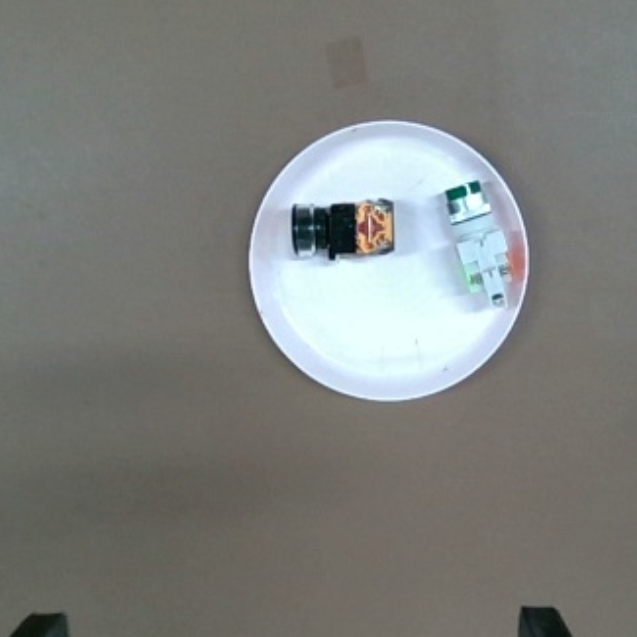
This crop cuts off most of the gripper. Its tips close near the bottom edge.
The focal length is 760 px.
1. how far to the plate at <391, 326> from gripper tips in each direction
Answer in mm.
right: 40 mm, up: 40 mm and forward: 361 mm
